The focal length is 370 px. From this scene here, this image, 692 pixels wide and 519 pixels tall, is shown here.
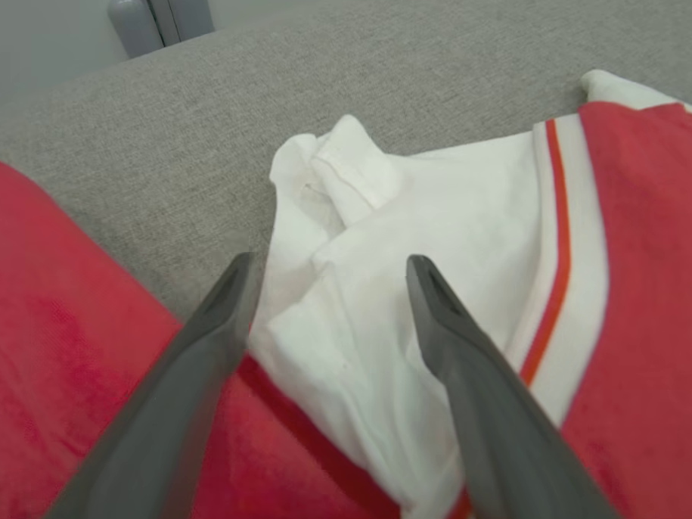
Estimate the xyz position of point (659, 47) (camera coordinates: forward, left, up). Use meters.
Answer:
(0.226, -0.194, 0.131)

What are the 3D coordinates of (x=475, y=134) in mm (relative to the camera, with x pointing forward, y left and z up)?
(172, -60, 58)

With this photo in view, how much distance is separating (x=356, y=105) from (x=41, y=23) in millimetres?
380

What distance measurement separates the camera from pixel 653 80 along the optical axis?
8.19 inches

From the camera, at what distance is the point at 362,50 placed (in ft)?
0.640

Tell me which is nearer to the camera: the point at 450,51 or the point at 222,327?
the point at 222,327

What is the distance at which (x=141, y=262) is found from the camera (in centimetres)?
12.8

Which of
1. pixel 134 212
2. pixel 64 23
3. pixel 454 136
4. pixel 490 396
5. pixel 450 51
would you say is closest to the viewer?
pixel 490 396

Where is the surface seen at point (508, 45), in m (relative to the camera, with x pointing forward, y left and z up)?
(0.208, -0.092, 0.121)

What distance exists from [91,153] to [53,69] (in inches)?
13.63

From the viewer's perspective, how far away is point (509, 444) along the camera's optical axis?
0.208ft

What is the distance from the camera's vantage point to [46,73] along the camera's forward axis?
0.367 meters

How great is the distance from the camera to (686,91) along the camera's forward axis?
207 mm

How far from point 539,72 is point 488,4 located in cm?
6.8

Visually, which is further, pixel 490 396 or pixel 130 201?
pixel 130 201

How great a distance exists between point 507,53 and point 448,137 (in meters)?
0.081

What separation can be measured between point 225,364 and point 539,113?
0.185 m

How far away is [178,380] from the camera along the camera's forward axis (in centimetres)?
6.8

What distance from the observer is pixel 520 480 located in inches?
2.33

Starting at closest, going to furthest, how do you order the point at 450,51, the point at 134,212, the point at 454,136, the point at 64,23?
the point at 134,212 → the point at 454,136 → the point at 450,51 → the point at 64,23

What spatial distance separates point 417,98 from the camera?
179 mm

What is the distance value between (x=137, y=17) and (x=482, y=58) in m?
0.381

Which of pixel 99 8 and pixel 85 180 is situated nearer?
pixel 85 180
